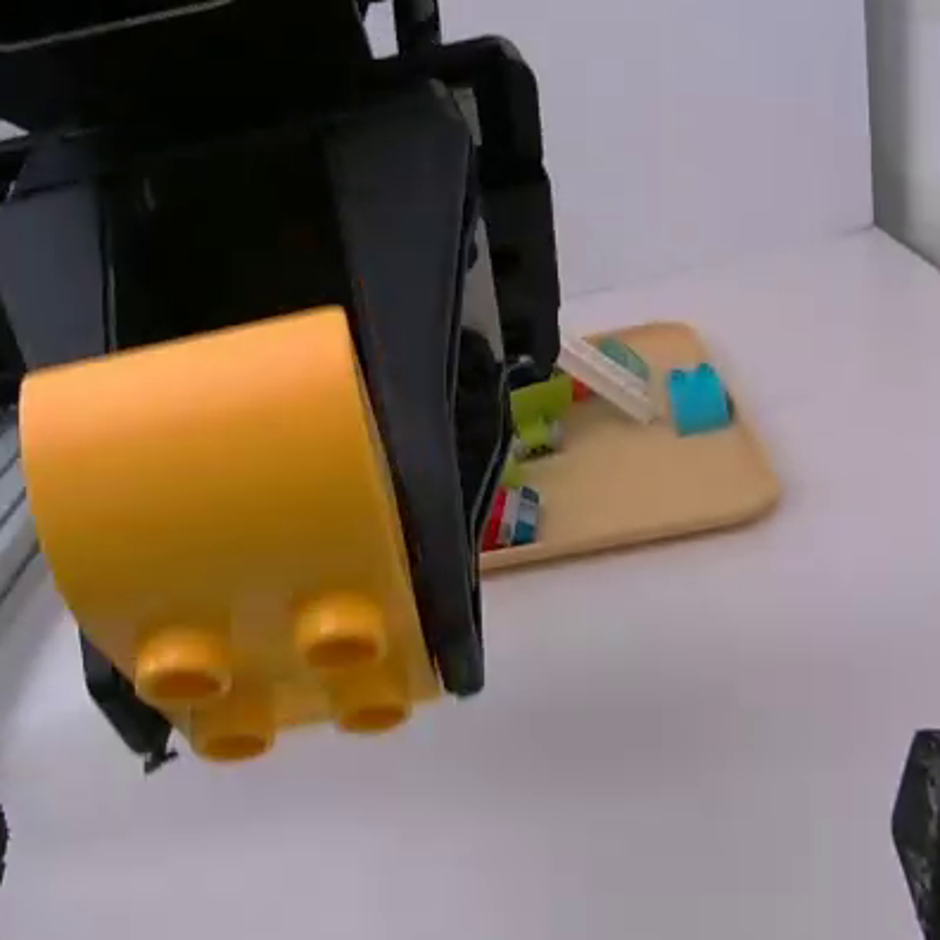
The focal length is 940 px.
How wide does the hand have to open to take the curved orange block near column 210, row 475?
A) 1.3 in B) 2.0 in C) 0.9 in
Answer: A) 1.3 in
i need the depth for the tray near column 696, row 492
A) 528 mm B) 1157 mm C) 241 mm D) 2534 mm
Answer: A) 528 mm
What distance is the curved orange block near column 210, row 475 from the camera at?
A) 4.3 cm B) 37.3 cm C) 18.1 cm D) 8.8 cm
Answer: D) 8.8 cm
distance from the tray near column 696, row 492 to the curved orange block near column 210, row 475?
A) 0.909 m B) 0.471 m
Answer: B) 0.471 m
